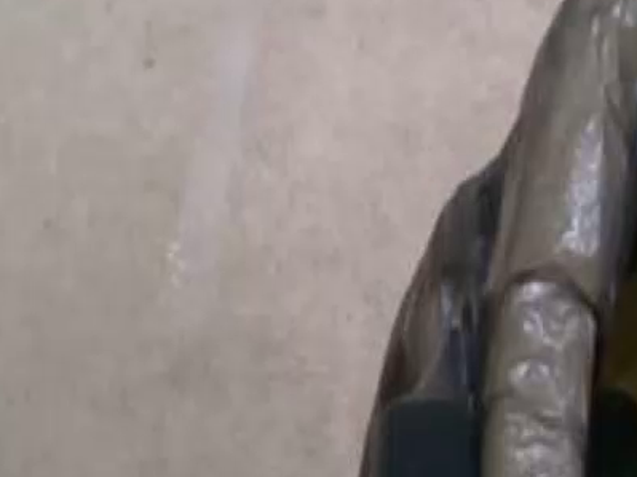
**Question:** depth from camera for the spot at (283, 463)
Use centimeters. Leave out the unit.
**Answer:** 63.1

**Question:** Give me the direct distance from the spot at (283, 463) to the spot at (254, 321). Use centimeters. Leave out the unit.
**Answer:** 12.4

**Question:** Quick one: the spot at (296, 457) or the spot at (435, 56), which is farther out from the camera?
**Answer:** spot at (435, 56)

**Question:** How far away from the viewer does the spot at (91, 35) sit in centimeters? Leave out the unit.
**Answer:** 101.5

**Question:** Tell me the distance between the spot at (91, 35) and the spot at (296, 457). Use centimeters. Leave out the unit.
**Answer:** 55.5

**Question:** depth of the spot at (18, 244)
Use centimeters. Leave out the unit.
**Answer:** 81.8

